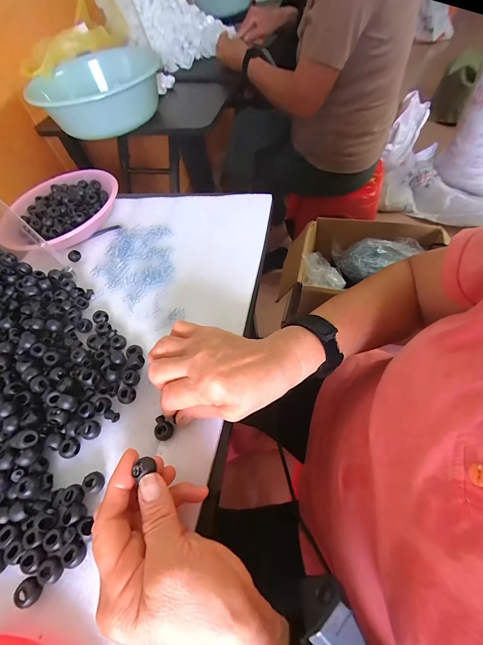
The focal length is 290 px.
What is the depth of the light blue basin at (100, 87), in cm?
65.5
